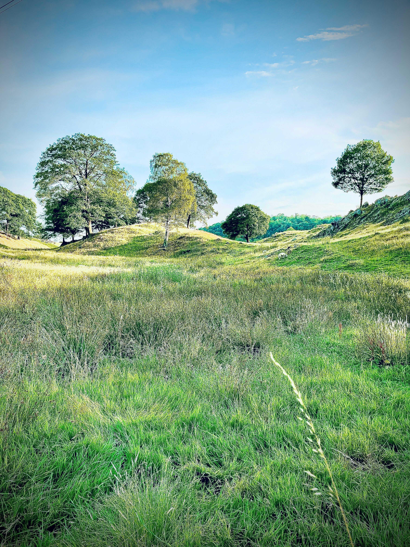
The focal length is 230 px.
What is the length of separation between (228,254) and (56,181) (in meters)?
26.7

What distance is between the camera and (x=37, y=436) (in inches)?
75.7

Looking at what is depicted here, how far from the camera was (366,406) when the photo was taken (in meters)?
2.34

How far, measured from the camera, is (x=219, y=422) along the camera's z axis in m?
2.16

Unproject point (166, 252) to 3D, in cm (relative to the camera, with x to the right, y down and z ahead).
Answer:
(-467, -246, 2816)

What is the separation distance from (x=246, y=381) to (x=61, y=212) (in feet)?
136

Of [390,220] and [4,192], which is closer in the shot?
[390,220]

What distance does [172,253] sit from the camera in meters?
27.4

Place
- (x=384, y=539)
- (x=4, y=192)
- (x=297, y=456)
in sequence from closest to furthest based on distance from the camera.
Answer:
(x=384, y=539)
(x=297, y=456)
(x=4, y=192)

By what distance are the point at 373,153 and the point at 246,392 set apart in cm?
3892

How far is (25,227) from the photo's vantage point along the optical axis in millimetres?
46531

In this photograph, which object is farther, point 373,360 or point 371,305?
point 371,305

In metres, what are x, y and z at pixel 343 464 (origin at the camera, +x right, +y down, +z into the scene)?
(1.00, 1.38, 1.70)

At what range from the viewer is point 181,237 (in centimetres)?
3275

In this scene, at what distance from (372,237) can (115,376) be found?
17.6m

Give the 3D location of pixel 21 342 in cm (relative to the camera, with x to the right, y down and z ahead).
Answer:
(-280, 106, 358)

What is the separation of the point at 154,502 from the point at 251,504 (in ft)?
2.01

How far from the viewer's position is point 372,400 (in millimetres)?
2404

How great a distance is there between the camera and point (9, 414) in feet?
6.81

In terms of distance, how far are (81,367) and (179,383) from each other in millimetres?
1296

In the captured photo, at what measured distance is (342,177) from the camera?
108ft

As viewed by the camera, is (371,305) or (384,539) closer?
(384,539)

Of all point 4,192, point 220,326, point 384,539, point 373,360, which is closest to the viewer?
point 384,539
